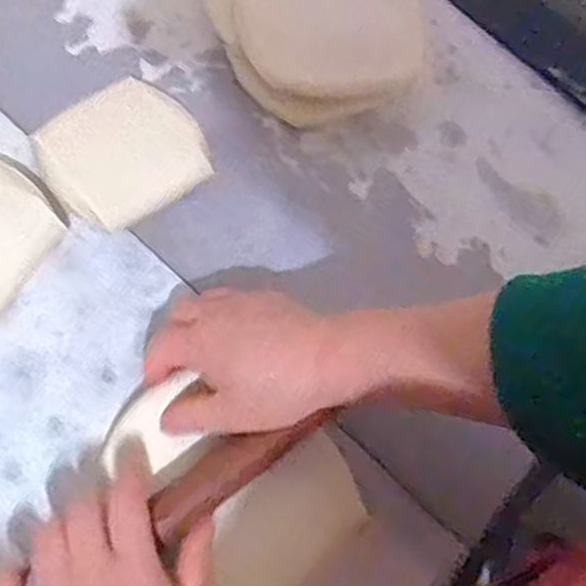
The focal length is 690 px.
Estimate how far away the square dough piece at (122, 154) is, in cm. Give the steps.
Edge pixels: (52, 195), (193, 116)
Actual span ≈ 11.7 cm
Span in the image = √((193 - 52)² + (195 - 116)²) = 162 px
Depth = focal length · actual span / span in the image = 690 · 11.7 / 162 = 49.8 cm
